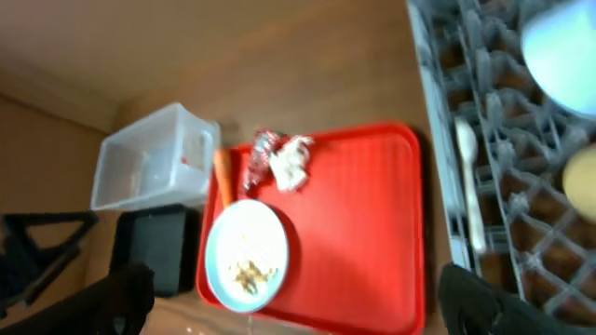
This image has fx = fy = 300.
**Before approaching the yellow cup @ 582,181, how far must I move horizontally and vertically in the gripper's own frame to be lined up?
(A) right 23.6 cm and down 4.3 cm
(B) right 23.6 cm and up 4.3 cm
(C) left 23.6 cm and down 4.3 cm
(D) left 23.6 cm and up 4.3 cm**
A

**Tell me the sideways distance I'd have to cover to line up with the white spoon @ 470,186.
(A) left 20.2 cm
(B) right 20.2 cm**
B

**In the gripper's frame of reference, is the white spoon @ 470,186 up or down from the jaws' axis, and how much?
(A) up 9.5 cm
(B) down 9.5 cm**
B

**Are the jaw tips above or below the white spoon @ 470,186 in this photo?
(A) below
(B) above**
A

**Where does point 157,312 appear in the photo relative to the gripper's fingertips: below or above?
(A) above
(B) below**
B

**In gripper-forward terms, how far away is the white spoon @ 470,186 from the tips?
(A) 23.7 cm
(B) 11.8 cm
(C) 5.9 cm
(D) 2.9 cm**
A

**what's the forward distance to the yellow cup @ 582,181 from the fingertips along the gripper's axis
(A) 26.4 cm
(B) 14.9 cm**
B

